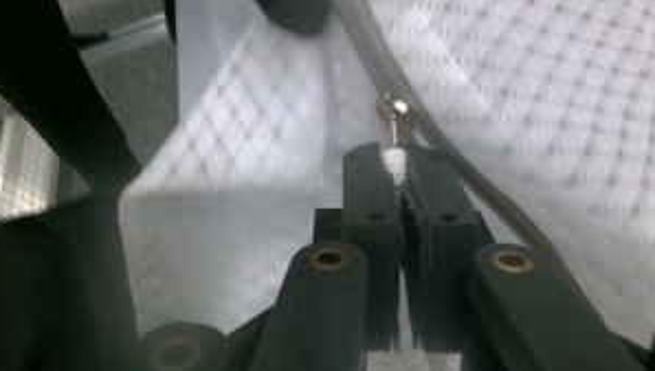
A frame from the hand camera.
How do pixel (183, 18) and pixel (64, 38) compare, which is closer to the camera?
Answer: pixel (183, 18)
Give me the range from the camera to pixel (38, 207). [cm] Roughly is fine.
Answer: 110 cm
Give the depth of pixel (440, 315) relative to the camera. [cm] Roughly is fine.
Answer: 8 cm
